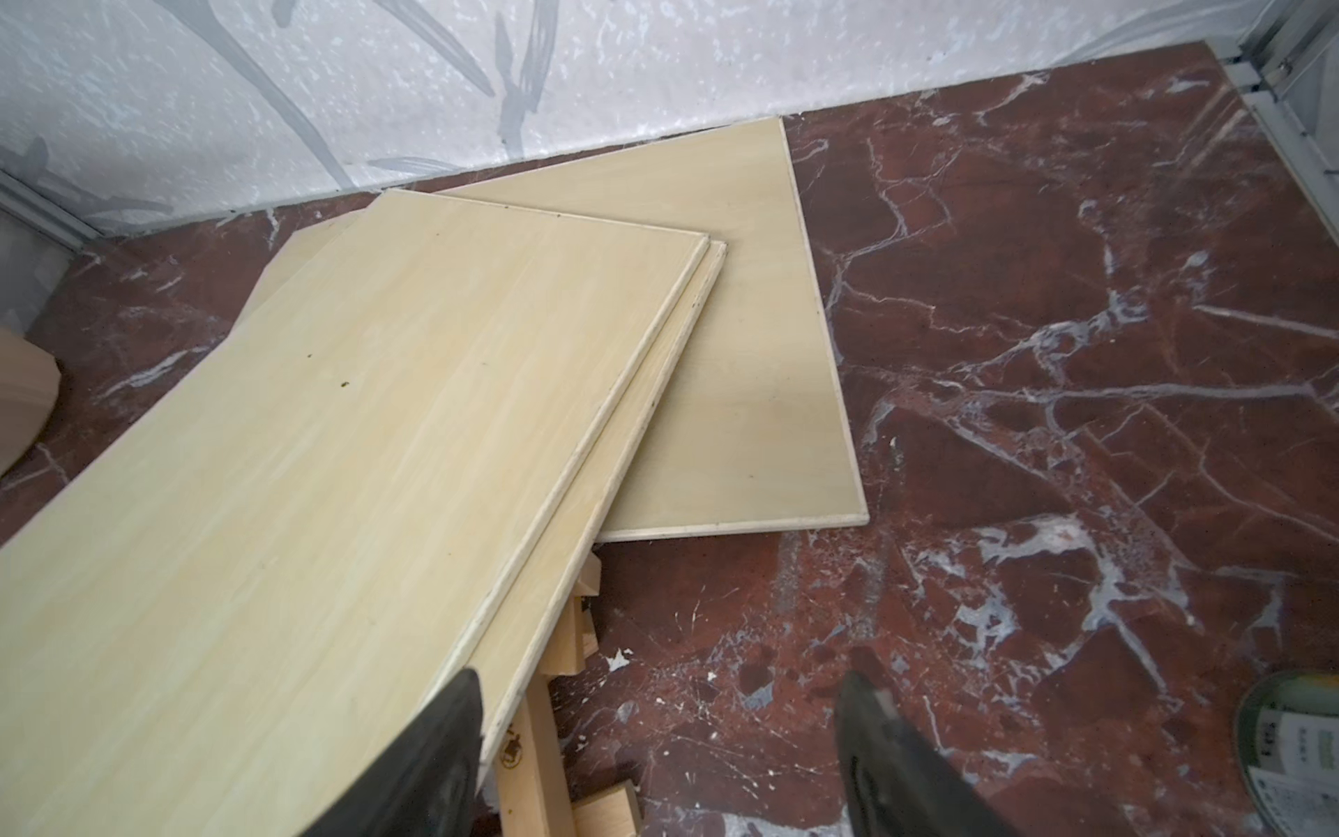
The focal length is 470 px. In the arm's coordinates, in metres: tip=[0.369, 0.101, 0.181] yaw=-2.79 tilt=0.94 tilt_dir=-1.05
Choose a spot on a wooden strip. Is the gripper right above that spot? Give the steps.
Wooden strip: pixel (532, 782)
Where the gripper would land: (730, 678)
Gap right in the image ≈ -0.086 m
Gap up in the image ≈ -0.040 m
Image right, in the arm's axes = (cos(yaw), sin(yaw)) = (cos(-2.79), sin(-2.79)) = (-0.939, -0.344)
Image up, in the arm's axes = (-sin(yaw), cos(yaw)) = (0.344, -0.939)
Move = gap right * image right + gap up * image up = -0.086 * (-0.939, -0.344) + (-0.040) * (0.344, -0.939) = (0.067, 0.067) m
Goal = tip + move = (0.369, 0.101) + (0.067, 0.067) = (0.436, 0.168) m
Distance to move = sqrt(0.067^2 + 0.067^2) = 0.095 m
Lined up (within 0.02 m)? 0.095 >= 0.02, so no
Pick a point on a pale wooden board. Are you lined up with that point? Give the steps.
Pale wooden board: pixel (258, 582)
Where the gripper would land: (730, 678)
Gap right in the image ≈ -0.209 m
Gap up in the image ≈ 0.035 m
Image right, in the arm's axes = (cos(yaw), sin(yaw)) = (cos(-2.79), sin(-2.79)) = (-0.939, -0.344)
Image up, in the arm's axes = (-sin(yaw), cos(yaw)) = (0.344, -0.939)
Move = gap right * image right + gap up * image up = -0.209 * (-0.939, -0.344) + 0.035 * (0.344, -0.939) = (0.208, 0.039) m
Goal = tip + move = (0.369, 0.101) + (0.208, 0.039) = (0.577, 0.140) m
Distance to move = sqrt(0.208^2 + 0.039^2) = 0.212 m
Lined up (within 0.02 m)? 0.212 >= 0.02, so no
